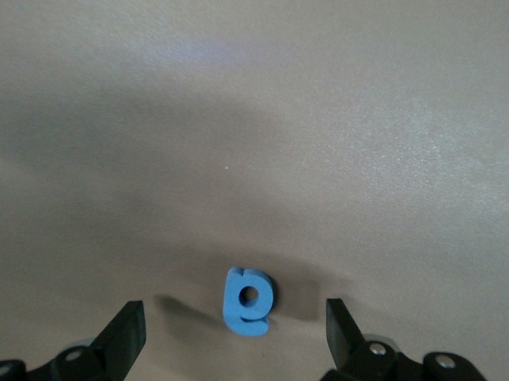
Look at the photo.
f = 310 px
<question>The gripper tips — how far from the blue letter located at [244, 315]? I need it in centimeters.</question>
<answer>1.5 centimeters</answer>
